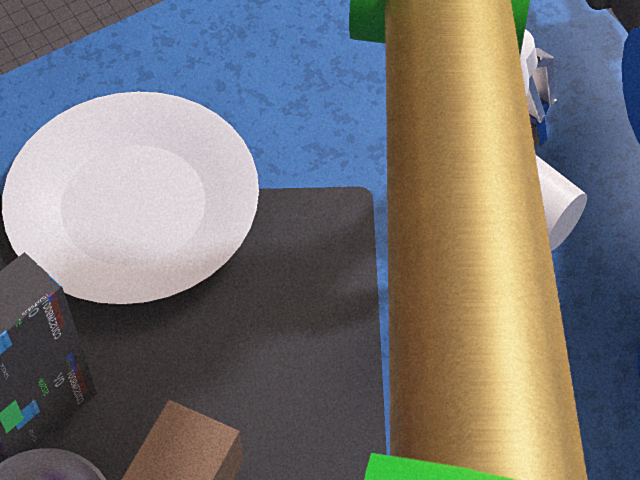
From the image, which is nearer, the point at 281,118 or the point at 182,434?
the point at 182,434

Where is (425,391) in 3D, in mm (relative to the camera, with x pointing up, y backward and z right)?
(-52, -470, 36)

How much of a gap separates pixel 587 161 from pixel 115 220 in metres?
0.406

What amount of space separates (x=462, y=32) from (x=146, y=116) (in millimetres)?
594

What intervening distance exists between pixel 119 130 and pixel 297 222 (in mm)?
179

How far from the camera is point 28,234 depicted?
1.132 metres

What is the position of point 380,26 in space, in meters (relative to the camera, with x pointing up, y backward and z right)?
(0.115, -0.744, 0.033)

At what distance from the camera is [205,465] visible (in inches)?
38.51

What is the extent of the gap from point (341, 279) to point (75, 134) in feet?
0.876

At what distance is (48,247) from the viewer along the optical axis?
1129 millimetres

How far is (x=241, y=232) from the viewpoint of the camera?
1.126m

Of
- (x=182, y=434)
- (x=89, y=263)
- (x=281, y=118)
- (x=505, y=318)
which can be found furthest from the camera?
(x=281, y=118)

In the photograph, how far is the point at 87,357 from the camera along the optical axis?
1.088m

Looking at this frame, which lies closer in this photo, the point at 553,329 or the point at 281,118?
the point at 553,329

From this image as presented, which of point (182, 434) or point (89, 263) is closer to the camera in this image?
point (182, 434)

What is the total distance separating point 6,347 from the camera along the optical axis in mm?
925

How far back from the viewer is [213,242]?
44.49 inches

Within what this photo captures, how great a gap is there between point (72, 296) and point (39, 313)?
0.188 meters

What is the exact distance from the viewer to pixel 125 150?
1.190 metres

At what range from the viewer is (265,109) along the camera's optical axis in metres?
1.219

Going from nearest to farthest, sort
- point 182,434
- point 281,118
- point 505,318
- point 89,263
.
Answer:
point 505,318 → point 182,434 → point 89,263 → point 281,118

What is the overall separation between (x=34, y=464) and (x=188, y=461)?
123mm

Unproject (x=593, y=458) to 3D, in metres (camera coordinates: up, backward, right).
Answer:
(-0.165, -1.040, 0.206)
